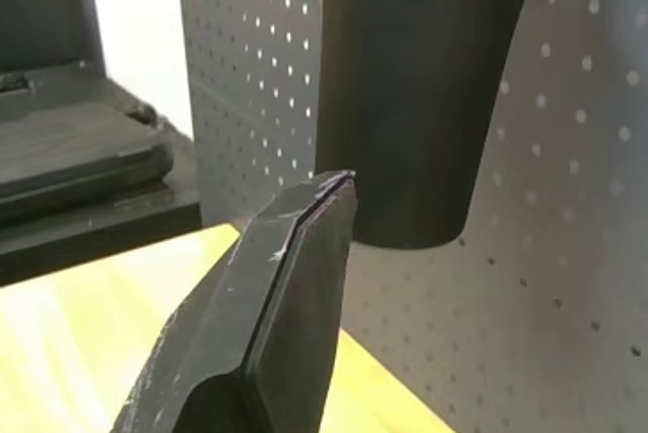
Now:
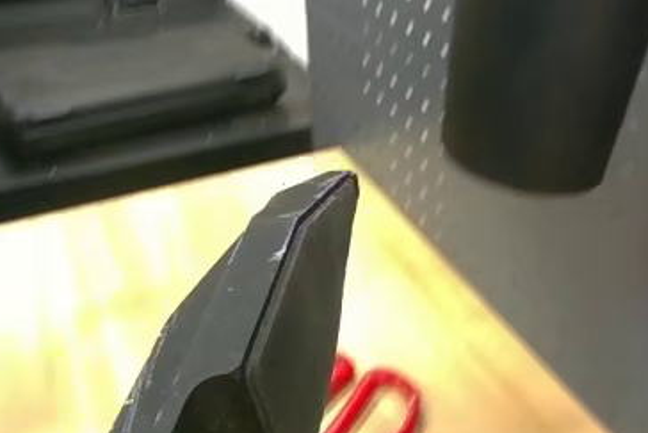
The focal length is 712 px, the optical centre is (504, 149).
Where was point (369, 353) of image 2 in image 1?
hidden
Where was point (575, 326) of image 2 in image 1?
[463, 373]
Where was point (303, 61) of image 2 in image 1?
[188, 137]
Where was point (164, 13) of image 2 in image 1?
[36, 95]
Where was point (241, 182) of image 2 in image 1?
[129, 266]
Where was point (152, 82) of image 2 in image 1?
[25, 168]
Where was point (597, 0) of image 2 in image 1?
[441, 77]
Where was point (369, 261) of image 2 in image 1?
hidden
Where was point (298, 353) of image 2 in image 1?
on the gripper
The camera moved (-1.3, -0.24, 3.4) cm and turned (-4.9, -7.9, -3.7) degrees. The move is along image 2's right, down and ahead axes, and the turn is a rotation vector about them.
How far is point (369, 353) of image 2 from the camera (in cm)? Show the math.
In image 1: hidden, so can't triangulate
Depth ≈ 44.0 cm
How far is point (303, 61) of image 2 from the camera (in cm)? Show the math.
In image 1: (188, 137)
Lens distortion: small
Corrected for the turn = (188, 137) rotated by (4.9, 7.9, 3.7) degrees = (301, 61)
Parallax in x = 301 − 303 = -2 px, too small to triangulate
Depth ≈ 116.3 cm
